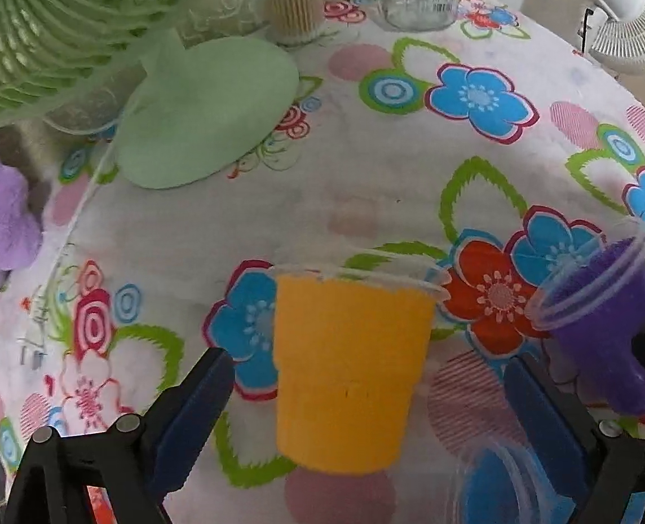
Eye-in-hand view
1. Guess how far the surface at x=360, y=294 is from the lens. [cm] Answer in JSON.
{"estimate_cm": 11.5}
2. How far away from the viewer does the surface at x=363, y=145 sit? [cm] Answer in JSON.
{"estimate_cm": 22.4}
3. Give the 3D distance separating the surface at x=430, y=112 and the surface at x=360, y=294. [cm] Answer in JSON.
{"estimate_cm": 17.7}
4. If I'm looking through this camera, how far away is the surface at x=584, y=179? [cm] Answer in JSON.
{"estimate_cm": 18.7}
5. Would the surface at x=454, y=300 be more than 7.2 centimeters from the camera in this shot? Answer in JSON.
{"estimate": true}
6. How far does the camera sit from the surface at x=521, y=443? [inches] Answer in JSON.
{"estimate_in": 5.4}
